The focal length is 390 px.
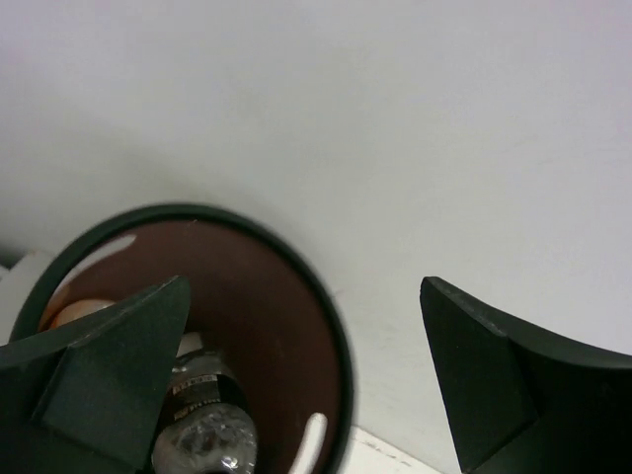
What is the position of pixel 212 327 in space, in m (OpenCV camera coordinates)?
(-0.089, 0.072, 0.325)

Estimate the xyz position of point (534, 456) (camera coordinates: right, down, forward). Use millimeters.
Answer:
(42, 42, 74)

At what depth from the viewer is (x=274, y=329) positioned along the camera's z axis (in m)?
0.304

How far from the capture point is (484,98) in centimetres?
23.0

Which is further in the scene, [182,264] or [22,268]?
[22,268]

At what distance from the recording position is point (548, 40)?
20.7cm

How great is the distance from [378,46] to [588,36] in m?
0.110

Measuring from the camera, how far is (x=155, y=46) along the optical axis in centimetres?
24.1

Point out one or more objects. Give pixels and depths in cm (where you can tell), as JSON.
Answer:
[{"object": "bin", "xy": [267, 316], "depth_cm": 30.2}, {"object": "dark band", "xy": [198, 393]}]

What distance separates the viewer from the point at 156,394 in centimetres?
12.1

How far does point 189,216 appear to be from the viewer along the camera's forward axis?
9.28 inches

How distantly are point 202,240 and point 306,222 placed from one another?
0.090 m

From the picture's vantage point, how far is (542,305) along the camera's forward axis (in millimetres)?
328

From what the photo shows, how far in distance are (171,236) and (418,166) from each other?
0.555 ft

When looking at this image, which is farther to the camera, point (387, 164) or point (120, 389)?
point (387, 164)

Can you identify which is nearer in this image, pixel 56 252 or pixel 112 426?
pixel 112 426

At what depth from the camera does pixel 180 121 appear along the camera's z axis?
27.1 cm

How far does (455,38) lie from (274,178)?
0.491ft
